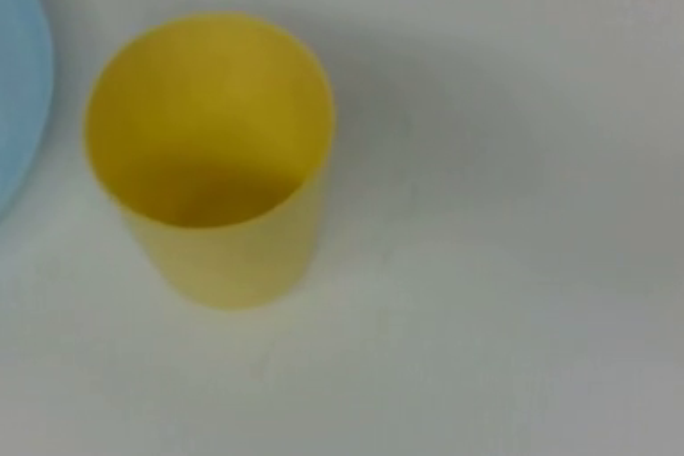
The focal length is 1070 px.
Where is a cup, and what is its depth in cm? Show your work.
Pixel: (207, 130)
Endpoints: (183, 295), (227, 13)
Span in the image = √((227 - 183)² + (295 - 13)²) = 285 px
True span ≈ 9.7 cm
Distance from the camera = focal length · true span / span in the image = 1070 · 9.7 / 285 = 36.4 cm
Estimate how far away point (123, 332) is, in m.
0.392
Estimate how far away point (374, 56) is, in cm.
42.1
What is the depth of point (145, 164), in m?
0.373
